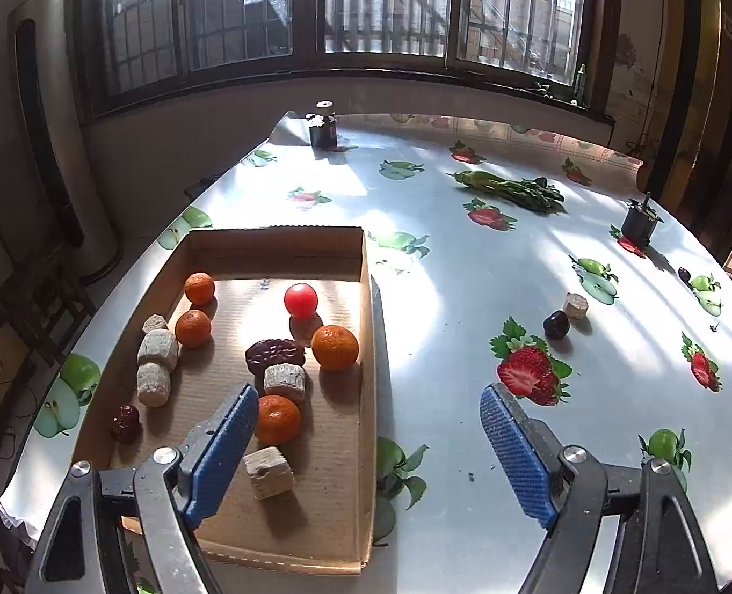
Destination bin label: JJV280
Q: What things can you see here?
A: I can see a cardboard box, orange fruits, a red tomato, dark wrinkled dried fruits, pale chunky pieces, a bunch of greens, small dark round items, a dark bottle or jar, a patterned tablecloth, windows and a gripper.
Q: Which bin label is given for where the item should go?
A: The destination bin label is JJV280.
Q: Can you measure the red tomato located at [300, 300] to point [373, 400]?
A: 11.4 centimetres.
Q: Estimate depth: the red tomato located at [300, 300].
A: 27.1 centimetres.
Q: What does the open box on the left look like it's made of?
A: It looks like it's made of cardboard.
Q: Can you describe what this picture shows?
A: A gripper with two blue-padded fingers is held over a table with a fruit-patterned cover, where a shallow box holds small fruits and pale chunks, with windows in the background.
